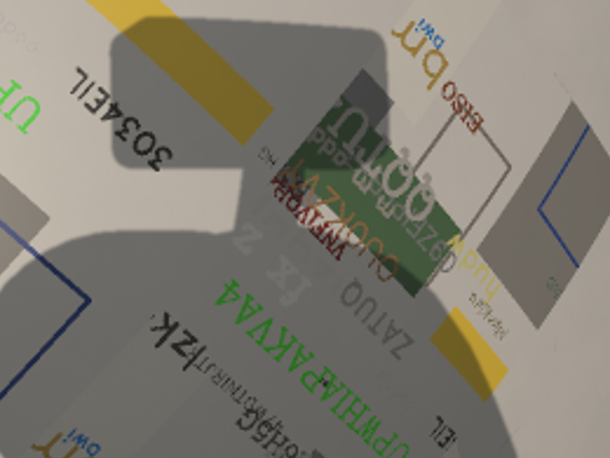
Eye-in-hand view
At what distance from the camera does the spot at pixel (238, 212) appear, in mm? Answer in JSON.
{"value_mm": 190}

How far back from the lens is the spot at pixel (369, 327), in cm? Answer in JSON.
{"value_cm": 21.3}

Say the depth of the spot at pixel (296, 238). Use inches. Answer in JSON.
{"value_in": 7.8}

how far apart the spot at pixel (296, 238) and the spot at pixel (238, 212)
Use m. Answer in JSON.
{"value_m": 0.020}

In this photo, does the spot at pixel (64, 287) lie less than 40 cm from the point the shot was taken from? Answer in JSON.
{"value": true}

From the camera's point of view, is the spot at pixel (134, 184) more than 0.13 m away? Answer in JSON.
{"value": true}

